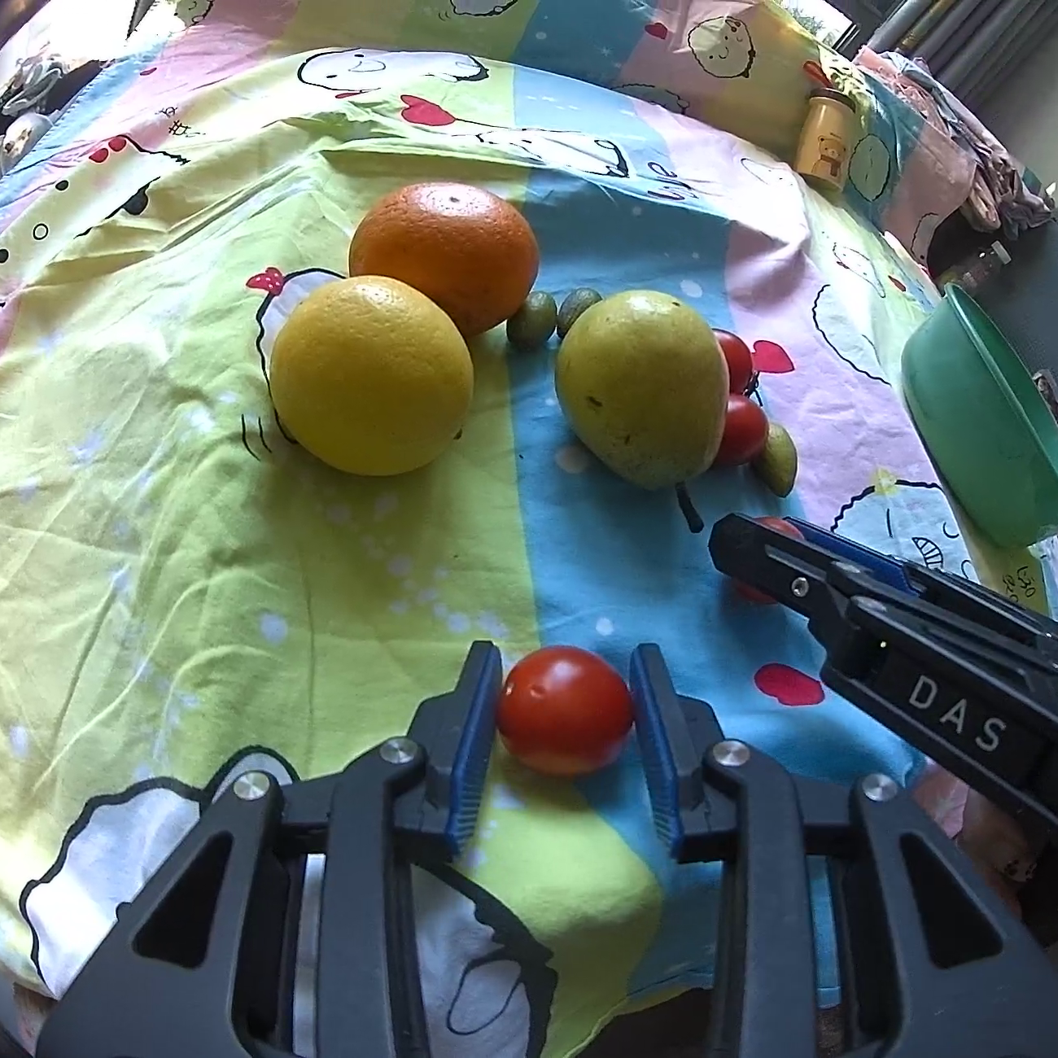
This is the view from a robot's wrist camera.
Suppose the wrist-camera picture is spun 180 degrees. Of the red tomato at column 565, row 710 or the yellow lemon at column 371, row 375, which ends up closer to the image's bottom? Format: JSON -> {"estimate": "the yellow lemon"}
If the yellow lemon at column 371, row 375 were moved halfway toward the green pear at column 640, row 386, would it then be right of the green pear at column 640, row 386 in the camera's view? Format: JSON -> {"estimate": "no"}
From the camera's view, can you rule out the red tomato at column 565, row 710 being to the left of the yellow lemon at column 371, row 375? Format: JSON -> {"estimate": "yes"}
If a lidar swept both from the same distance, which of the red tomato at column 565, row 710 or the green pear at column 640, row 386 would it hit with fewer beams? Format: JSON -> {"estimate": "the red tomato"}
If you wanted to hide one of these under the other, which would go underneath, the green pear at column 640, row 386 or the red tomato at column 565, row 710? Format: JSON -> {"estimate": "the red tomato"}
